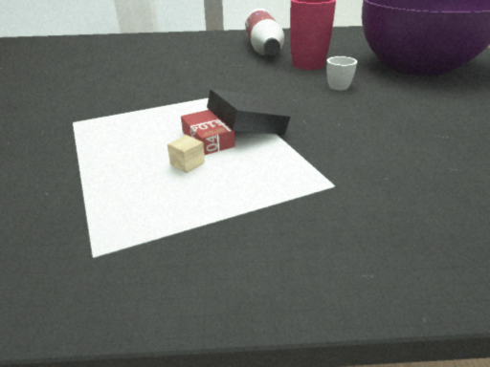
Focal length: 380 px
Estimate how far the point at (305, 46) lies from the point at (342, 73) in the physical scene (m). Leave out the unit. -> 0.12
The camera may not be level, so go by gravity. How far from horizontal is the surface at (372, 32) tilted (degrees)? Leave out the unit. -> 74
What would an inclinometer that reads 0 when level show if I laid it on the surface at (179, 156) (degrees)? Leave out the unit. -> 89
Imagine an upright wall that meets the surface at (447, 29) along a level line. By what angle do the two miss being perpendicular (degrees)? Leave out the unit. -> 84
